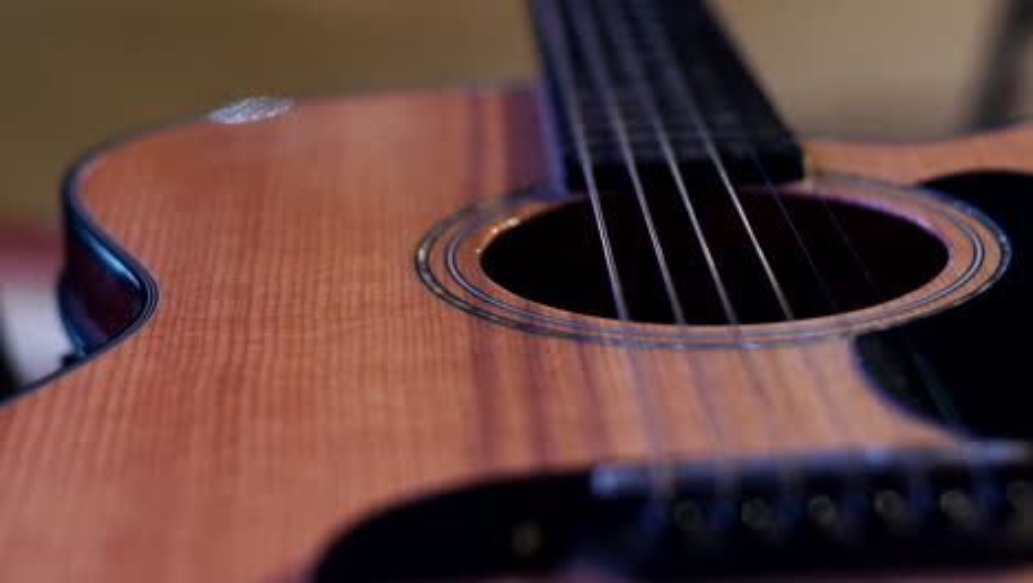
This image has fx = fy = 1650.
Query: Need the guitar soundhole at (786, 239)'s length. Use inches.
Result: Approx. 3.9 inches
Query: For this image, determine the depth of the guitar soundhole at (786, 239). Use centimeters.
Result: Approx. 35.7 centimeters
